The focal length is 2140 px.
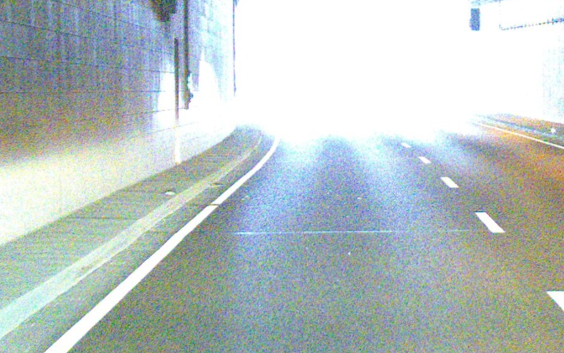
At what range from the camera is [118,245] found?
1811cm

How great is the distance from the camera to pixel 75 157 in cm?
2154

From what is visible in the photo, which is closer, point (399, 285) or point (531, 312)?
point (531, 312)

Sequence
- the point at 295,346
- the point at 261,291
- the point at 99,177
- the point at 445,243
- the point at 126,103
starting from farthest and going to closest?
1. the point at 126,103
2. the point at 99,177
3. the point at 445,243
4. the point at 261,291
5. the point at 295,346

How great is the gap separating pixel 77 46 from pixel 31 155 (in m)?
3.38

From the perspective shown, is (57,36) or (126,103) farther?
(126,103)

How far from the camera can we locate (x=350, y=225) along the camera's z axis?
22307mm

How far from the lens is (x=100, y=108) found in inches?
912

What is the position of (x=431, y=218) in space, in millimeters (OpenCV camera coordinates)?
(1625, 457, 23209)

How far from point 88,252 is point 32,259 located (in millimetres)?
729

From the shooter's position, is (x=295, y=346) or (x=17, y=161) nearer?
(x=295, y=346)

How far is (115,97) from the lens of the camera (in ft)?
81.1

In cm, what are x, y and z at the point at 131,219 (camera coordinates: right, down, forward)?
(-149, 43, 2131)

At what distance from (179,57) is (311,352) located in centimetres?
2114

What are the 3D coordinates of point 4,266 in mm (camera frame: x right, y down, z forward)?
(-2060, 662, 15992)

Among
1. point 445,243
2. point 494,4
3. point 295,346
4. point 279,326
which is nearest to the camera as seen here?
point 295,346

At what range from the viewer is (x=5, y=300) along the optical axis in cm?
1356

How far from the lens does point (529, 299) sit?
15043 mm

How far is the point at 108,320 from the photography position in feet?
45.0

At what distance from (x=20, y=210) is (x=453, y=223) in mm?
6021

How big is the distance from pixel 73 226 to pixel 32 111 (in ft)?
6.75

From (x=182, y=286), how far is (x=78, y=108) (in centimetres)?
594

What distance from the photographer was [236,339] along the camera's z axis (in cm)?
1271
